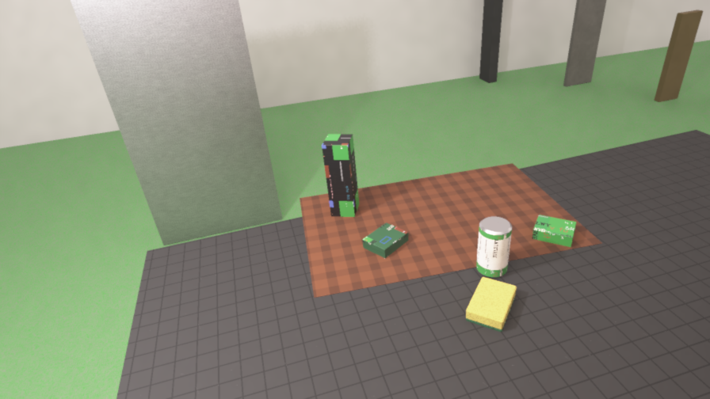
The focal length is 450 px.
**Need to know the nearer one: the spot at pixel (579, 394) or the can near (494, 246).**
The spot at pixel (579, 394).

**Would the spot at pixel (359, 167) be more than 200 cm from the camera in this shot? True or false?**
True.

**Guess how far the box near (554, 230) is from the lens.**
105.7 cm.

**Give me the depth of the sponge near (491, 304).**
87.4 cm.

